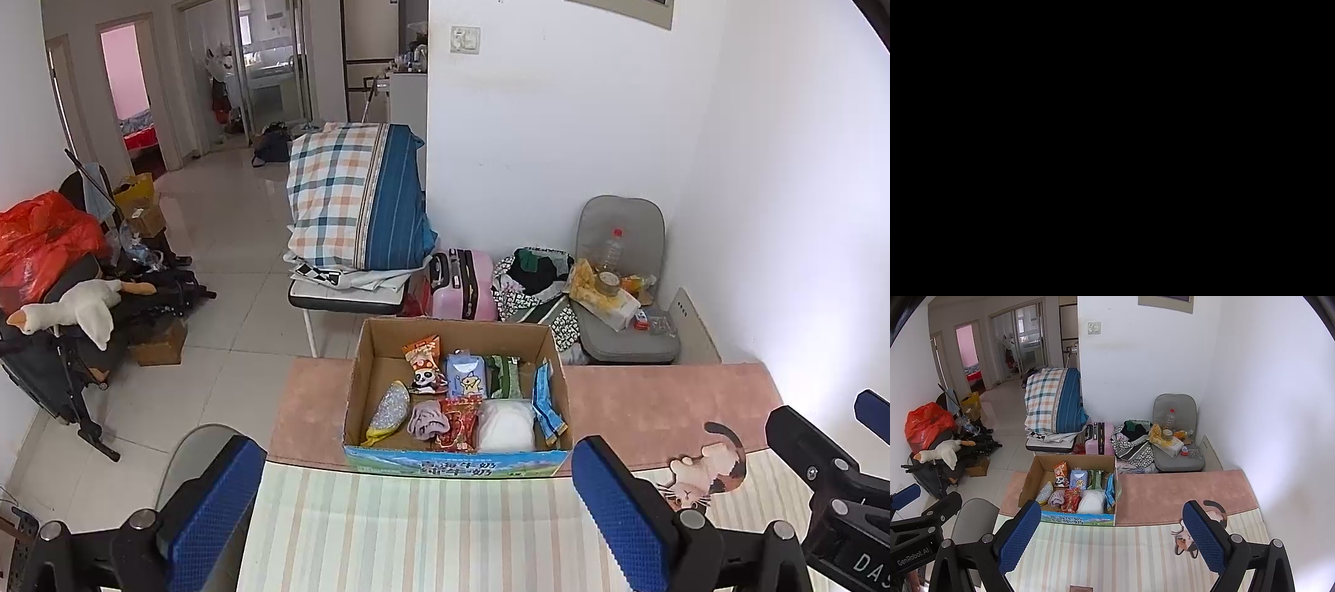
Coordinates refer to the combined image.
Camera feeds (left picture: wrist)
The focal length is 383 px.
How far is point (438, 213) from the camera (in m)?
1.35
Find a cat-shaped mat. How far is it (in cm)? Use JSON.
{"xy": [700, 466], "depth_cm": 54.9}
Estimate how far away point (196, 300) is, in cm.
194.3
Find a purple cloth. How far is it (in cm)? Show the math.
Location: (426, 421)
Edge pixels: (416, 403), (433, 437)
Size in the image = sqrt((433 - 416)^2 + (437 - 403)^2) = 38 px
Physical size ≈ 6.1 cm
Depth = focal length * physical size / size in the image = 383 * 6.1 / 38 = 61.5 cm
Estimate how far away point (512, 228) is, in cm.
135.5
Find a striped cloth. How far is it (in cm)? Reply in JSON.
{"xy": [413, 556], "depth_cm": 48.6}
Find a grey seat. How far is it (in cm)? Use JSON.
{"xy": [632, 343], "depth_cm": 115.4}
